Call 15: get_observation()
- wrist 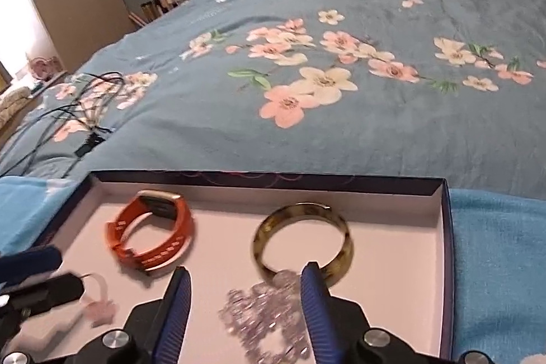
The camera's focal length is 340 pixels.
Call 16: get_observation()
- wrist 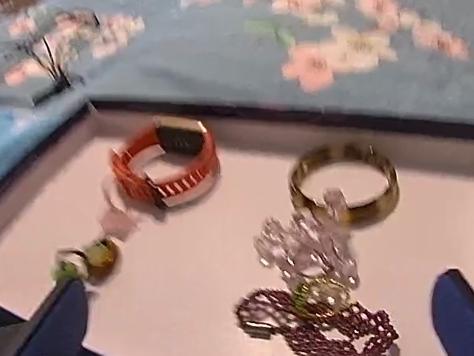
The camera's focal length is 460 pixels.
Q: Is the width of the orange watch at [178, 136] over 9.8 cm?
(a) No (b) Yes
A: (a) No
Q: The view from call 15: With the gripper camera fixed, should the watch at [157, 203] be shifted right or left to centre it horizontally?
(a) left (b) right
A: (b) right
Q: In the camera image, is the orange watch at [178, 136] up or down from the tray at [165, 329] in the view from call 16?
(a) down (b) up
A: (b) up
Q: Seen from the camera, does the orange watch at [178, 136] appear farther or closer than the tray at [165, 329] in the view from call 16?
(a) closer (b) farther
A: (b) farther
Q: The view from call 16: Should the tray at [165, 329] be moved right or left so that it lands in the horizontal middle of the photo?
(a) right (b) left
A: (a) right
